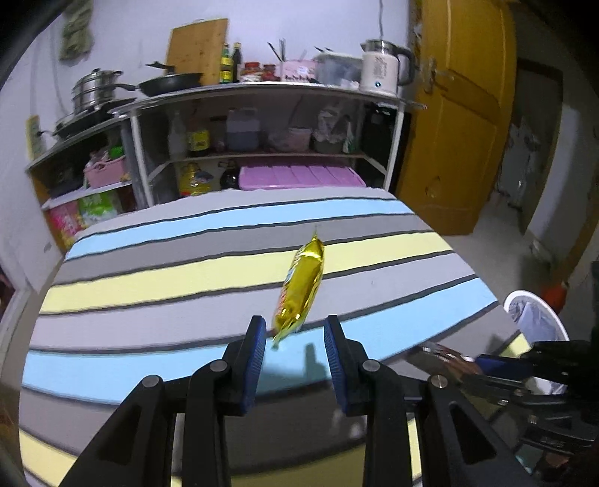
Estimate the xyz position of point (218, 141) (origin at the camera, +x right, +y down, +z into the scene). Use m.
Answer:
(-0.381, -0.587, 0.967)

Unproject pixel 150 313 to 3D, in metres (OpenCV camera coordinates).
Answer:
(-0.137, 0.049, 0.180)

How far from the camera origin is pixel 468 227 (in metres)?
1.281

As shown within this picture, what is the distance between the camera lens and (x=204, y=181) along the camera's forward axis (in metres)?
1.078

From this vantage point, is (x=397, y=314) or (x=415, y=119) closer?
(x=397, y=314)

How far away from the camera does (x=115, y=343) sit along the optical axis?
0.493 ft

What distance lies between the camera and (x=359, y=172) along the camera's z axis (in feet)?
3.957

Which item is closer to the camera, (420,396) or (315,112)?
(420,396)

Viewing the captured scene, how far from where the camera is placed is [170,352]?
0.156 metres

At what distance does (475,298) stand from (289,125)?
46.15 inches

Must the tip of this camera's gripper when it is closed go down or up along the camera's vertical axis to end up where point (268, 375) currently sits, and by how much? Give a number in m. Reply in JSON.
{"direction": "down", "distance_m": 0.048}

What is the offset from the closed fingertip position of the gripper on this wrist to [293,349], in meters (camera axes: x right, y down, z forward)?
(-0.002, 0.034, 0.041)

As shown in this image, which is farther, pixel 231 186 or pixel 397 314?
pixel 231 186

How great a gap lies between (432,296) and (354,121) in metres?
1.165

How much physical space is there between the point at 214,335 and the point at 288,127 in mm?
1118

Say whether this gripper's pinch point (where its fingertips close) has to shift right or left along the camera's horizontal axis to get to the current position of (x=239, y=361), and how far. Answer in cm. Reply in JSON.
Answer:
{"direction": "left", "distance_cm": 2.2}

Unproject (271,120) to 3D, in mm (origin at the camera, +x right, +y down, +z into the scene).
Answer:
(-132, -734, 1026)

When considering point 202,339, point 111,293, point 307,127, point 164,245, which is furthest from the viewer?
point 307,127

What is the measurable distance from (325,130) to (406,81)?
1.505ft

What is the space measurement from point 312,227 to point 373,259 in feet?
0.296

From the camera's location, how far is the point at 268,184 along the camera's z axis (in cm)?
86.5

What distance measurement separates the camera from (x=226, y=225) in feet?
0.947

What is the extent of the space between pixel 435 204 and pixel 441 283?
1.111 meters

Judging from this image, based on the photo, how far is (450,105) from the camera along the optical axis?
70.8cm

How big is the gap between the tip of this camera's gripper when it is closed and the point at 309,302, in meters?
0.063

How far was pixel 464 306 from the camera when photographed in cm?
20.6

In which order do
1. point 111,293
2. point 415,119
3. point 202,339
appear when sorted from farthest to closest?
point 415,119 > point 111,293 > point 202,339
